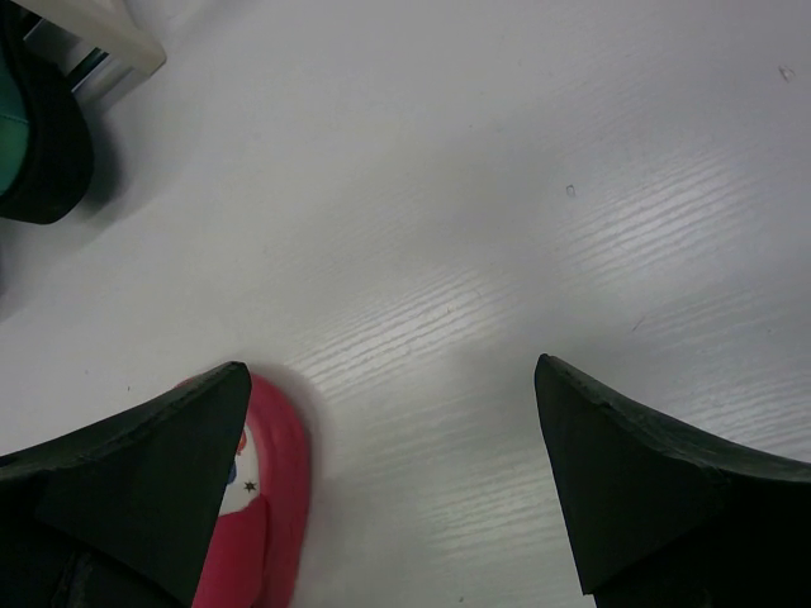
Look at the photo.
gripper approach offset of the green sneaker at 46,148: 15.9 cm
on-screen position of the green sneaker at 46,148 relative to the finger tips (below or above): above
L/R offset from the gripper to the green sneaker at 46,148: left by 19.1 cm
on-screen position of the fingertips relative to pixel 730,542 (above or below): above
